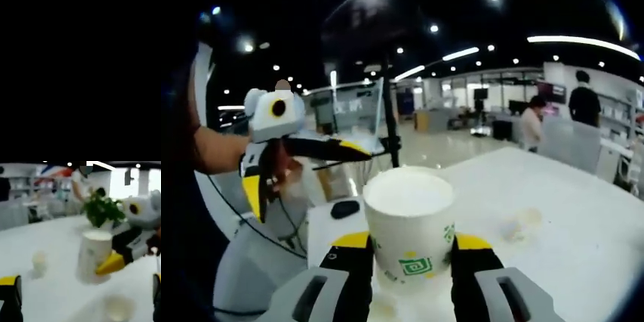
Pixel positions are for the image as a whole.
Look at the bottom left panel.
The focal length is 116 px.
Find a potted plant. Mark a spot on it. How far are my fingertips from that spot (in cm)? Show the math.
Where the fingertips would meet: at (81, 271), depth ≈ 12.4 cm
Potted plant: at (102, 210), depth ≈ 79.4 cm
Ahead = object depth - fingertip depth = 79.4 - 12.4 = 67.0 cm
Right of the fingertips ≈ 13.1 cm
Down from the fingertips ≈ -16.7 cm
Distance = √(ahead² + right² + down²) = √(67.0² + 13.1² + (-16.7)²) = 70.3 cm
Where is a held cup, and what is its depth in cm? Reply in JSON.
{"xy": [118, 308], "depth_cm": 19.6}
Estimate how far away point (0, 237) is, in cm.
73.5
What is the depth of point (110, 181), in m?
6.02
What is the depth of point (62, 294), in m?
0.34
